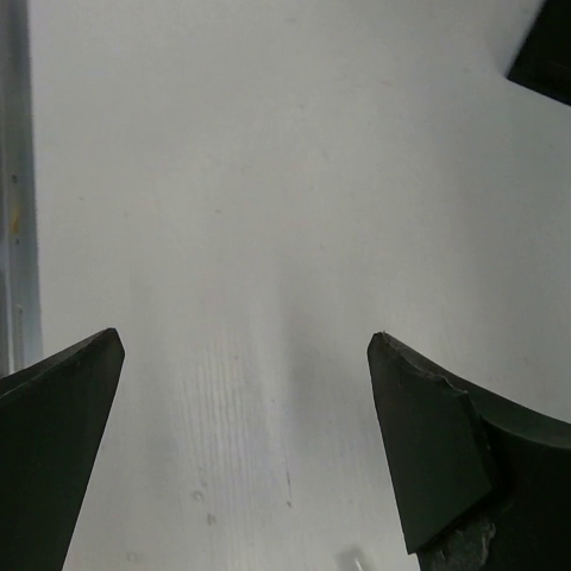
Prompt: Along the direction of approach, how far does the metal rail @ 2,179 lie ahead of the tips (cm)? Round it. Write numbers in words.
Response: twenty-one centimetres

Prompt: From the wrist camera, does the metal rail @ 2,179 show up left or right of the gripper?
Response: left

